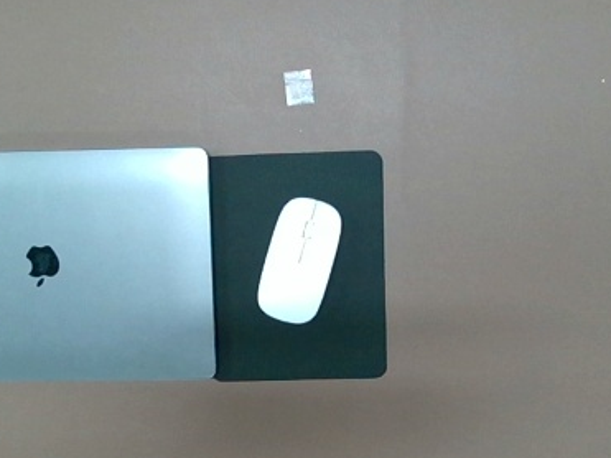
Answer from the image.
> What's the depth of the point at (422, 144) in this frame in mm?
567
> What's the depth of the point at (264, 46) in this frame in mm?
562
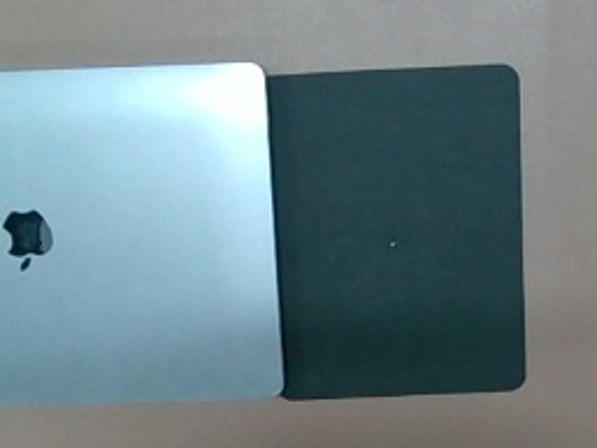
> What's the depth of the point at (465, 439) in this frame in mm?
578
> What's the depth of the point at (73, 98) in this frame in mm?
566
